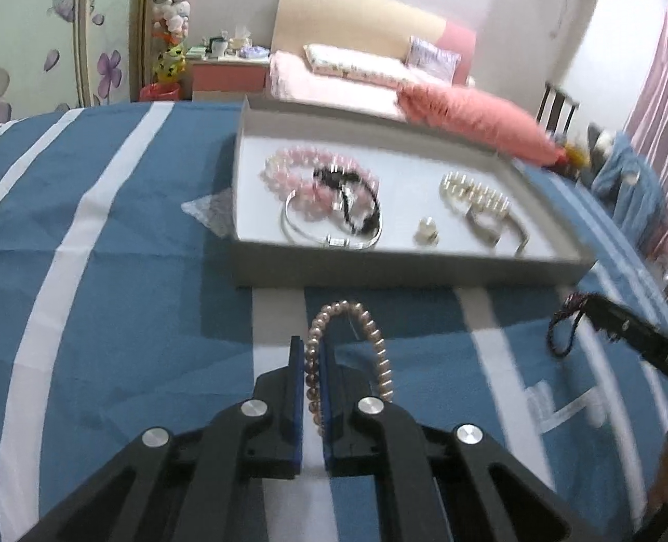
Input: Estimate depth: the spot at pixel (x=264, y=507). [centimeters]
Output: about 9.8 centimeters
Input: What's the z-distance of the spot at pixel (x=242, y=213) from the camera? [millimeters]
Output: about 201 millimeters
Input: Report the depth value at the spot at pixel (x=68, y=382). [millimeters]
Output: about 102 millimeters
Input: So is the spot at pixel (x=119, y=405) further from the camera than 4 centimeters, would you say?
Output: yes
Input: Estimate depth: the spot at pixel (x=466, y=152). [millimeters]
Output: about 355 millimeters
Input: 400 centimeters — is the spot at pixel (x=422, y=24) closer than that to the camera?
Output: yes
